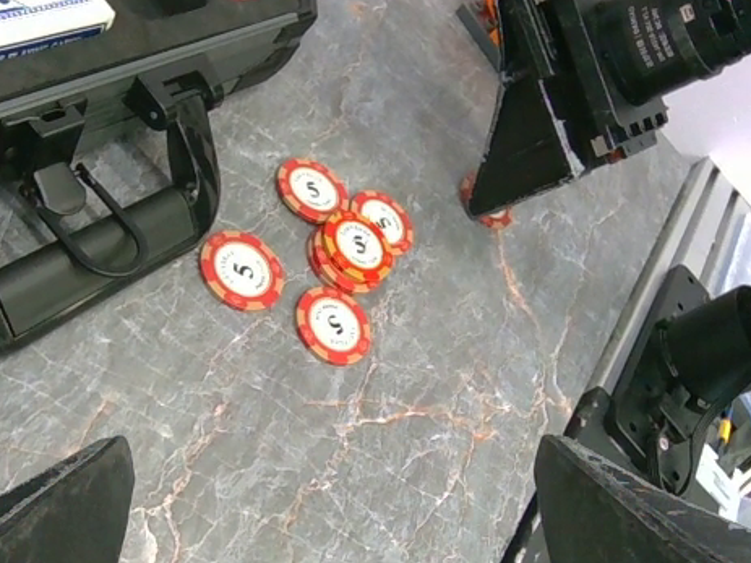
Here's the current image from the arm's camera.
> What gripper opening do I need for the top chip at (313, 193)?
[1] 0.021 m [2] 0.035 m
[2] 0.035 m
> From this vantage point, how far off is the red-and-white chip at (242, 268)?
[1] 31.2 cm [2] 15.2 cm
[1] 31.2 cm
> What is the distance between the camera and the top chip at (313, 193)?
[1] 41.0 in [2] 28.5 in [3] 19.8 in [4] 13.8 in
[4] 13.8 in
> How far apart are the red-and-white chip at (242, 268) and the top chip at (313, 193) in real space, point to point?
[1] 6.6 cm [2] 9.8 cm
[1] 6.6 cm
